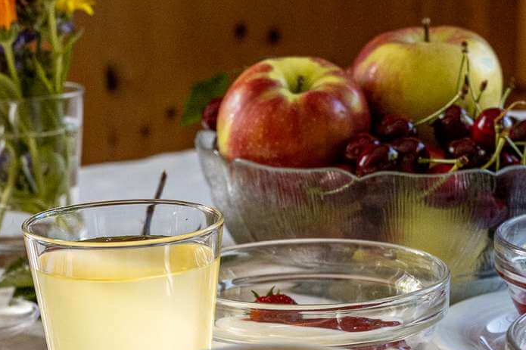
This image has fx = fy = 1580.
proximity winner the drinking glass vs the glass vase: the drinking glass
camera-to-glass fruit bowl at pixel (331, 297) distance: 0.760 m
proximity winner pixel (206, 264) vs pixel (412, 158): pixel (206, 264)
pixel (174, 320) camera distance: 0.639 m
estimated depth of pixel (278, 273): 0.775 m
